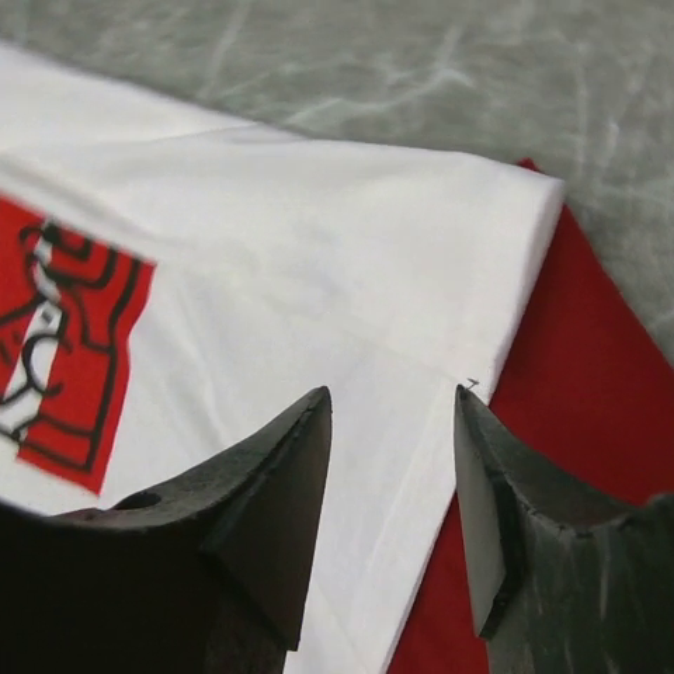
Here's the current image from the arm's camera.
1. The white t-shirt at (169,266) within 100 millimetres of the fingers' ends? Reply YES or NO.
NO
2. Measured only along the gripper's pointing direction, how far away from the fingertips is the cloth at (590,393)? Roughly is fine. Say it as you would aloud.
sixty-five millimetres
3. To grab the cloth at (590,393), do I steer left or right?
right
